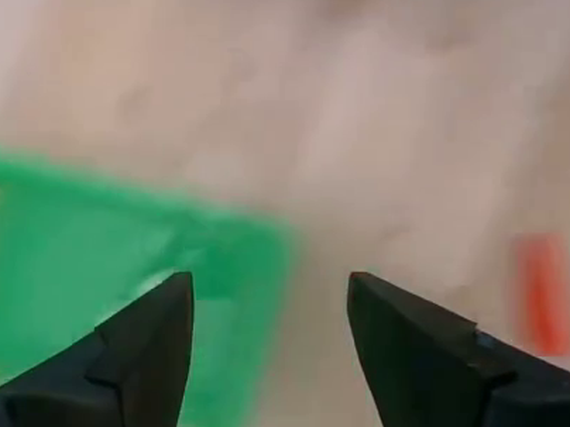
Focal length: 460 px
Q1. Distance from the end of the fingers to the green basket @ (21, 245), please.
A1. 15.7 centimetres

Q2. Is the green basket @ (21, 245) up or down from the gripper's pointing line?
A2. down

